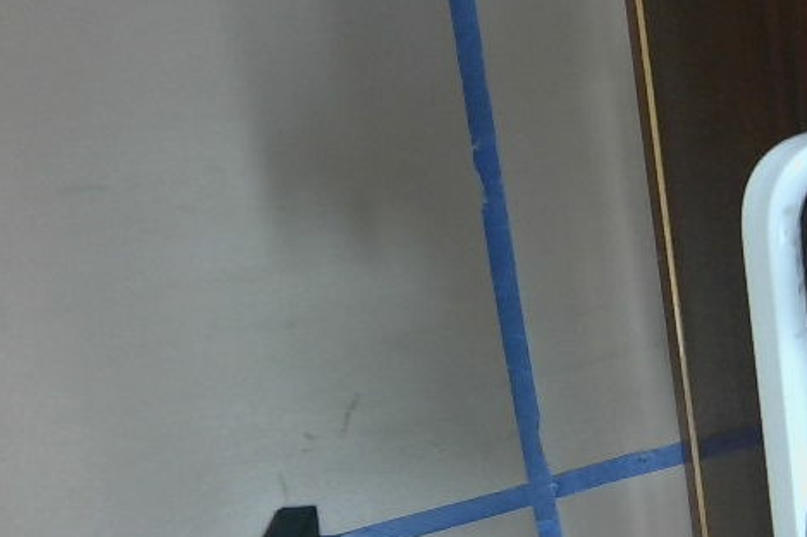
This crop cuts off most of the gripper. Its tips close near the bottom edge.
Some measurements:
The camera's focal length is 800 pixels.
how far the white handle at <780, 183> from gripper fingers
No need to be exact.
0.08 m
